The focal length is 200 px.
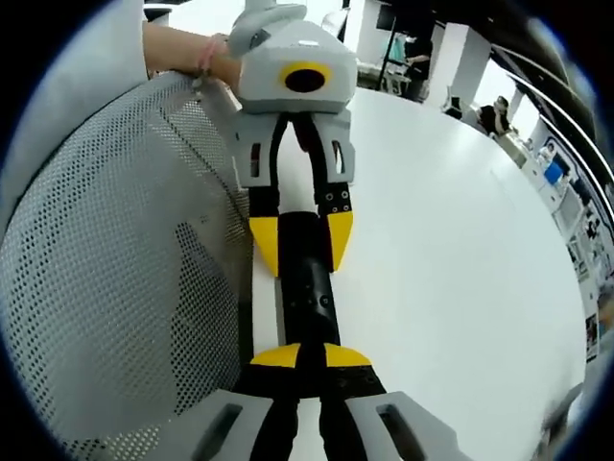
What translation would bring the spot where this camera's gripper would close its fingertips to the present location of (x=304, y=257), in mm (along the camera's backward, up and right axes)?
(-37, 46, -14)

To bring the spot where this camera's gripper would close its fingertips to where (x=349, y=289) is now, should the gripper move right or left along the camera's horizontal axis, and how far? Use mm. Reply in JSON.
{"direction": "right", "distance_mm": 23}

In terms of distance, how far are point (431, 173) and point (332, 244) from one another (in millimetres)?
250

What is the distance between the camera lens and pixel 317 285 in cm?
15.4

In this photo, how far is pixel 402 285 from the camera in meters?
0.168

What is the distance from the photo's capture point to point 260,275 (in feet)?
0.531

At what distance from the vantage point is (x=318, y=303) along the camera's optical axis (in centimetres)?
14.7

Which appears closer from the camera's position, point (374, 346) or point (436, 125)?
point (374, 346)

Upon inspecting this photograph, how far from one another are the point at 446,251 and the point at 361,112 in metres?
0.375

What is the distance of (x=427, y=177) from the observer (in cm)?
26.9

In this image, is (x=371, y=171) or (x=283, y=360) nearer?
(x=283, y=360)

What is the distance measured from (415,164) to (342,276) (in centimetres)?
25.0

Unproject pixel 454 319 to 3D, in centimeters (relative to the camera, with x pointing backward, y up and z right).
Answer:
(-15.1, -7.2, 14.3)

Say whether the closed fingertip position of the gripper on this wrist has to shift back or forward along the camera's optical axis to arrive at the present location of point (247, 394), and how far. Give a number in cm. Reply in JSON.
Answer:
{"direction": "back", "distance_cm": 7.2}

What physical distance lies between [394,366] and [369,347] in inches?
1.11

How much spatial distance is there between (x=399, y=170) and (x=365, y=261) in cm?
17.6

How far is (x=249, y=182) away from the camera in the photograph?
0.456 ft

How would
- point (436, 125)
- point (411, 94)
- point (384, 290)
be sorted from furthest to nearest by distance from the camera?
1. point (411, 94)
2. point (436, 125)
3. point (384, 290)

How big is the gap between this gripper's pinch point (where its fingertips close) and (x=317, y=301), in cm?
2.5

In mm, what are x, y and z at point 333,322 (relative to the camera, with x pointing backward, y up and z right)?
(-142, -56, 18)

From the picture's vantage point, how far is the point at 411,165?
28.0cm

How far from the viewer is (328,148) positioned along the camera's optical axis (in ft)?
0.456

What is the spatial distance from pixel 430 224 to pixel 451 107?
3121mm

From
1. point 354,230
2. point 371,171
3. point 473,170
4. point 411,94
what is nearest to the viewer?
point 354,230

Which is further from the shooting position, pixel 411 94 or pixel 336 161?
pixel 411 94

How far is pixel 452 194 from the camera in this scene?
25.6cm

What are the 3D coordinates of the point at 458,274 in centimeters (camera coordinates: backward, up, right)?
(-17.9, -3.1, 16.6)
